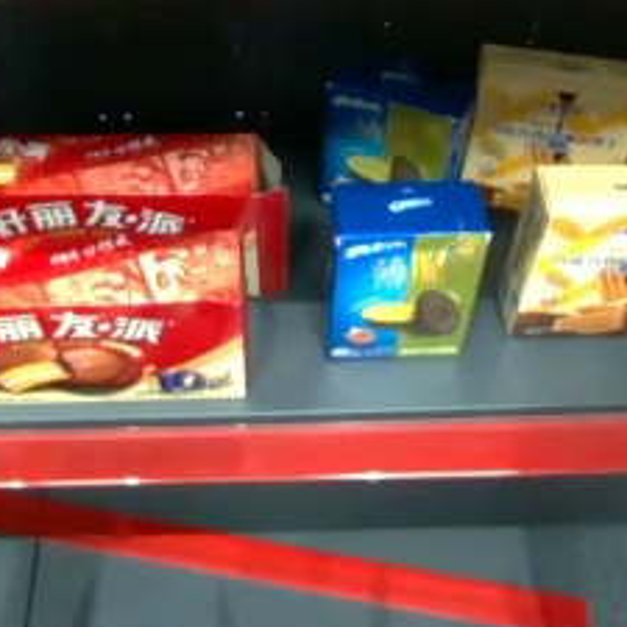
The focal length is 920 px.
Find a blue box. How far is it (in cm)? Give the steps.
Position in the image: (413, 227)
Edges: (335, 270), (483, 270)
Apparent span = 483 − 335 = 148 px
Real span ≈ 9.7 cm
Depth = focal length × real span / apparent span = 920 × 9.7 / 148 = 60.3 cm
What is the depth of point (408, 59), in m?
0.738
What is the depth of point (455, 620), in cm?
89.0
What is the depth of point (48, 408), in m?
0.618
